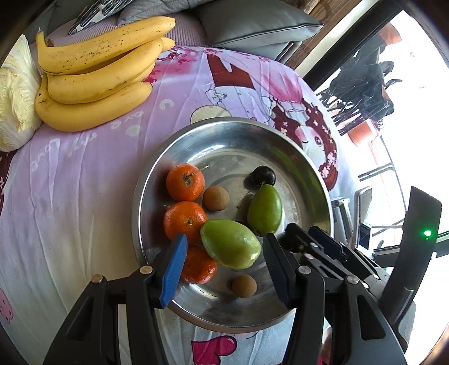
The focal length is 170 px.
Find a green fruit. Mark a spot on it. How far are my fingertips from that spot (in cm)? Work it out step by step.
Where the fingertips would meet: at (223, 237), depth ≈ 13.1 cm
Green fruit: at (228, 241), depth ≈ 12.6 cm
Forward = object depth − fingertip depth = 12.6 − 13.1 = -0.5 cm
Right of the fingertips ≈ 0.4 cm
Down from the fingertips ≈ 0.1 cm
Straight-line distance = √(forward² + right² + down²) = √((-0.5)² + 0.4² + 0.1²) = 0.6 cm
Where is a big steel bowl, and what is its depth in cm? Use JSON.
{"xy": [233, 146], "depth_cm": 20.6}
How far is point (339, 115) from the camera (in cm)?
82.6
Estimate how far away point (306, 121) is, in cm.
28.1
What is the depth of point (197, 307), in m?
0.131
